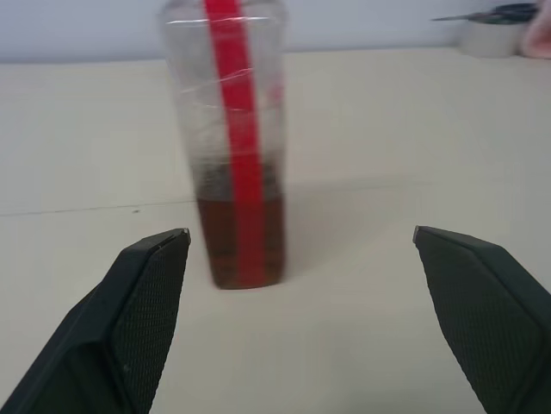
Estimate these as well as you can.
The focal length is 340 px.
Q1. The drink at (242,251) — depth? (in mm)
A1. ~163 millimetres

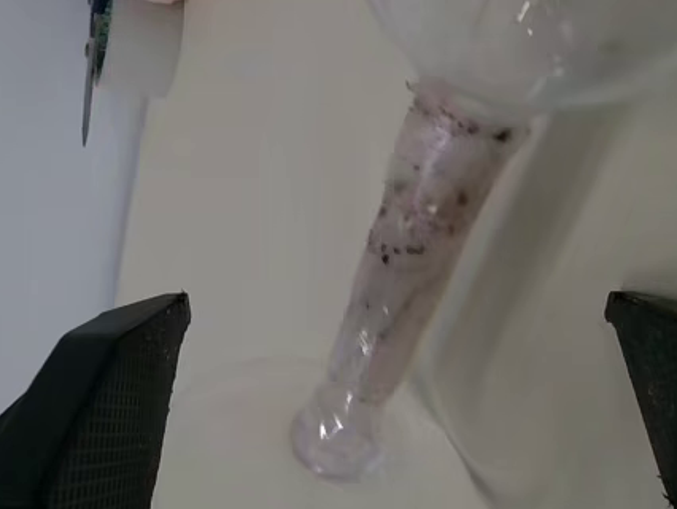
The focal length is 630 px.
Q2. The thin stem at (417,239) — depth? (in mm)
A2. ~97 millimetres

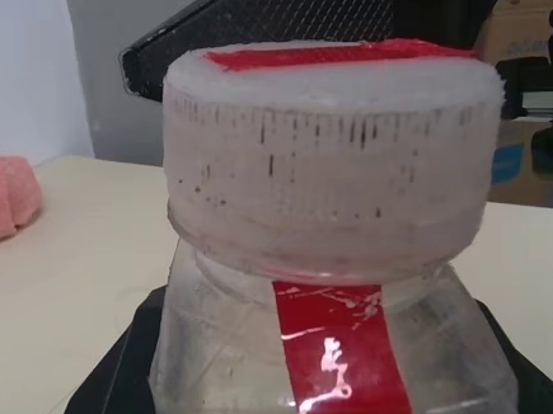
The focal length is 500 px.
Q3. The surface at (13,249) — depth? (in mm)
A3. ~480 millimetres

